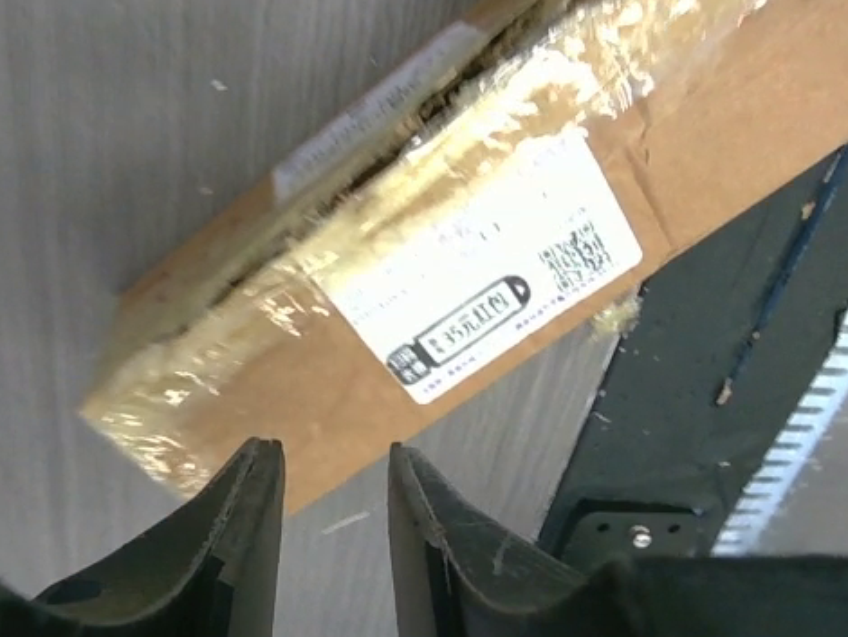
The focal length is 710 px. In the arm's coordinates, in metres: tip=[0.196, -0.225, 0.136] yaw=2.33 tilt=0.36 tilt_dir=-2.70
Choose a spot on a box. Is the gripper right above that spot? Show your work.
Box: pixel (654, 76)
Where the gripper would land: (311, 336)
Error right in the picture ≈ 0.082 m
Error up in the picture ≈ 0.067 m
Picture right, in the arm's axes = (cos(yaw), sin(yaw)) = (cos(2.33), sin(2.33)) = (-0.688, 0.725)
Picture up, in the arm's axes = (-sin(yaw), cos(yaw)) = (-0.725, -0.688)
Move = error right × picture right + error up × picture up = 0.082 × (-0.688, 0.725) + 0.067 × (-0.725, -0.688) = (-0.105, 0.013) m
New position = tip + move = (0.196, -0.225) + (-0.105, 0.013) = (0.091, -0.212) m
Length of the move = √((-0.105)² + 0.013²) = 0.106 m
Lined up (within 0.02 m)? 0.106 ≥ 0.02, so no
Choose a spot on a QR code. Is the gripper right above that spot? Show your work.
QR code: pixel (576, 260)
Where the gripper would land: (311, 336)
Error right in the picture ≈ 0.072 m
Error up in the picture ≈ 0.020 m
Picture right, in the arm's axes = (cos(yaw), sin(yaw)) = (cos(2.33), sin(2.33)) = (-0.688, 0.725)
Picture up, in the arm's axes = (-sin(yaw), cos(yaw)) = (-0.725, -0.688)
Move = error right × picture right + error up × picture up = 0.072 × (-0.688, 0.725) + 0.020 × (-0.725, -0.688) = (-0.064, 0.038) m
New position = tip + move = (0.196, -0.225) + (-0.064, 0.038) = (0.132, -0.187) m
Length of the move = √((-0.064)² + 0.038²) = 0.074 m
Lined up (within 0.02 m)? 0.074 ≥ 0.02, so no
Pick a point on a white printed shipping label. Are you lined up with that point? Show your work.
White printed shipping label: pixel (540, 239)
Where the gripper would land: (311, 336)
Error right in the picture ≈ 0.061 m
Error up in the picture ≈ 0.026 m
Picture right, in the arm's axes = (cos(yaw), sin(yaw)) = (cos(2.33), sin(2.33)) = (-0.688, 0.725)
Picture up, in the arm's axes = (-sin(yaw), cos(yaw)) = (-0.725, -0.688)
Move = error right × picture right + error up × picture up = 0.061 × (-0.688, 0.725) + 0.026 × (-0.725, -0.688) = (-0.061, 0.026) m
New position = tip + move = (0.196, -0.225) + (-0.061, 0.026) = (0.135, -0.199) m
Length of the move = √((-0.061)² + 0.026²) = 0.066 m
Lined up (within 0.02 m)? 0.066 ≥ 0.02, so no
